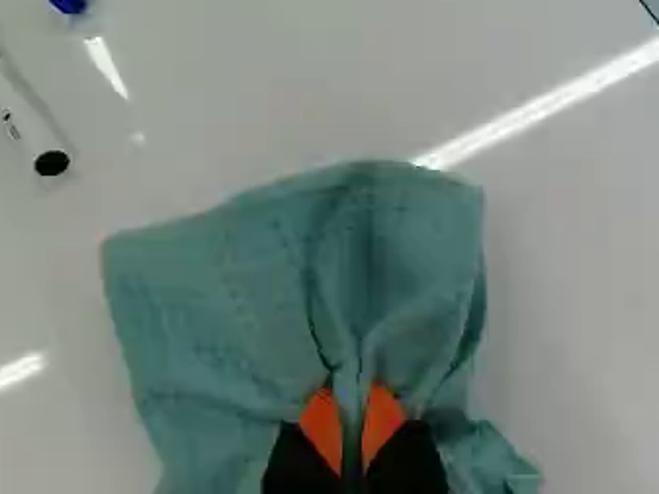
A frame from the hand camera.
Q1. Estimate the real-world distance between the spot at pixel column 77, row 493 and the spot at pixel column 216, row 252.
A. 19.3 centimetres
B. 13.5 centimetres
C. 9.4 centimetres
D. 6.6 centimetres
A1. B.

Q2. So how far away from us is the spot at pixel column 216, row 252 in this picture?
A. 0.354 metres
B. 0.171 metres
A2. B.

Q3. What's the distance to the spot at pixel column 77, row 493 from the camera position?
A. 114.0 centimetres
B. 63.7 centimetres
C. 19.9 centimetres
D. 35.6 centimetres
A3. C.

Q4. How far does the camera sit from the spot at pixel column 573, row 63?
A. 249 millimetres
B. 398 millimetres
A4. A.

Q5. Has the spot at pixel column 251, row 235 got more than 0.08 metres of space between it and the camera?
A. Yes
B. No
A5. A.

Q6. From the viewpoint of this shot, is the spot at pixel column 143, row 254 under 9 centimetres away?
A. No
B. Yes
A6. A.

